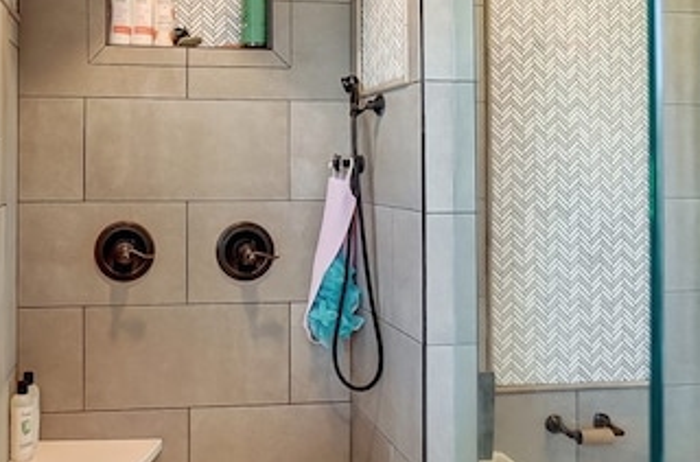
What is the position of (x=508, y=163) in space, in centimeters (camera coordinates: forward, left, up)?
(177, -39, 19)

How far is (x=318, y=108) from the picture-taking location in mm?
2175

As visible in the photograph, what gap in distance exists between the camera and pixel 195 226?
2.09m

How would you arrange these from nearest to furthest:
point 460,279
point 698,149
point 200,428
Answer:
point 698,149
point 460,279
point 200,428

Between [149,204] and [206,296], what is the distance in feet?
1.20

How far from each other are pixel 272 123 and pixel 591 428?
1239mm

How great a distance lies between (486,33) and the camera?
1734 millimetres

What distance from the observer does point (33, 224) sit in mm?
1921

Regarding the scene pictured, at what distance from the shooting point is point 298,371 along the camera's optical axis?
7.35 feet

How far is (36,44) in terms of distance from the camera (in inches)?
73.4

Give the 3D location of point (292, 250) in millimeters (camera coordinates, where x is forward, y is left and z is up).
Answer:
(2194, 213, -64)

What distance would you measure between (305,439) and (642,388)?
1045 millimetres

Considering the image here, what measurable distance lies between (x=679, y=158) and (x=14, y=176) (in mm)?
1747

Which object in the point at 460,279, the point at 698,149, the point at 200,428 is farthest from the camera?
the point at 200,428

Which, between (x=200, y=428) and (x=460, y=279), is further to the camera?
(x=200, y=428)

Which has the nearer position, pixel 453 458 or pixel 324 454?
pixel 453 458

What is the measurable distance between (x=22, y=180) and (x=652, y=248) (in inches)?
67.3

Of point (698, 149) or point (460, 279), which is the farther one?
point (460, 279)

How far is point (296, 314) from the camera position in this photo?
2215mm

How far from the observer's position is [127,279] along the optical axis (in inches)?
79.7

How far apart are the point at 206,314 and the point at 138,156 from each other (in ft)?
1.90

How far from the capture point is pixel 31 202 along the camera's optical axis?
75.3 inches

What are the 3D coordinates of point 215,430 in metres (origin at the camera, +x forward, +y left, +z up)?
(2.17, 0.47, -0.67)
